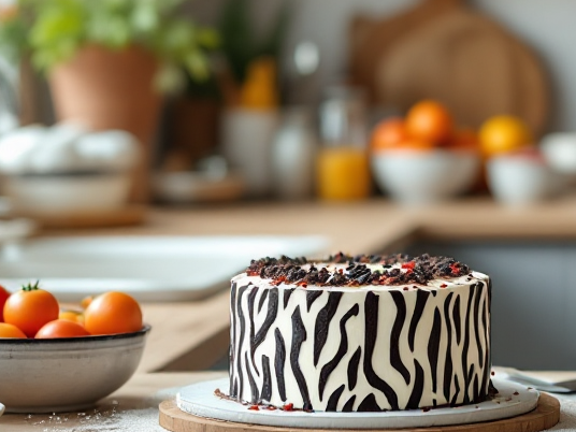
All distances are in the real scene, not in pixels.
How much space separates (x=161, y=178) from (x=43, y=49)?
1.66 feet

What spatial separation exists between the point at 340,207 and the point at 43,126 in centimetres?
72

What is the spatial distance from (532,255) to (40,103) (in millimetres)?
1210

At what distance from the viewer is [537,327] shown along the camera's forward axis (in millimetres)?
3192

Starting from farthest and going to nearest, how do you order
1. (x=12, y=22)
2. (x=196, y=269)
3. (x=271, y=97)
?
(x=271, y=97) > (x=12, y=22) > (x=196, y=269)

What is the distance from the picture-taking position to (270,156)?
3.88 m

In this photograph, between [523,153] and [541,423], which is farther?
[523,153]

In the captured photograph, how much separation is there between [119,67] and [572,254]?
3.45 feet

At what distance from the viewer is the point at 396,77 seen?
160 inches

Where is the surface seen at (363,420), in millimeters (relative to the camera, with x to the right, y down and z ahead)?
(60, 163, 1243)

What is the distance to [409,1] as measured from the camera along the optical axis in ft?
13.4

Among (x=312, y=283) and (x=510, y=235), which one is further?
(x=510, y=235)

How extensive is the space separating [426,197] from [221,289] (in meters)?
1.46

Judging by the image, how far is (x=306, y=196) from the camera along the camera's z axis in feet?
12.7

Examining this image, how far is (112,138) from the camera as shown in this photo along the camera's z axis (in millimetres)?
3185

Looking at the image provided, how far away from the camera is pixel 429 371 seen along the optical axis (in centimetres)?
128

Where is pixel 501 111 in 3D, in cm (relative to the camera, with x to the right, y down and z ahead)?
(56, -27, 405)

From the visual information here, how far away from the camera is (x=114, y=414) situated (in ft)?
4.59

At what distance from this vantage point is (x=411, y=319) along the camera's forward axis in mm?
1258

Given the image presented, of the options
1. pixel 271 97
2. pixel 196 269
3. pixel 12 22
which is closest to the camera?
pixel 196 269

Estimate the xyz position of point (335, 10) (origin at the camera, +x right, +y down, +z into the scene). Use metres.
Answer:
(0.13, -0.55, 4.12)

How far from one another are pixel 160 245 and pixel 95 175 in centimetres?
28

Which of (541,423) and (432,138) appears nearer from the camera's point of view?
(541,423)
